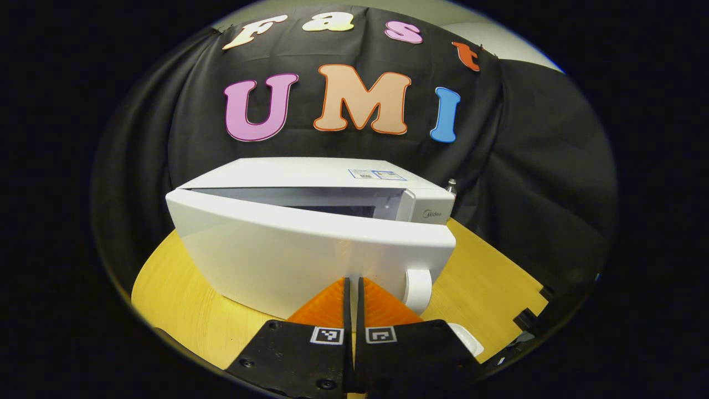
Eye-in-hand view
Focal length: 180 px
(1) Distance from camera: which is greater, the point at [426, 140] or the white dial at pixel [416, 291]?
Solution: The point at [426, 140]
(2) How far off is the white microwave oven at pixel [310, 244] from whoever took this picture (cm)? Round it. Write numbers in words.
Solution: Thirteen centimetres
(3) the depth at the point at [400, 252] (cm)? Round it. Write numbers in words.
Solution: Thirteen centimetres
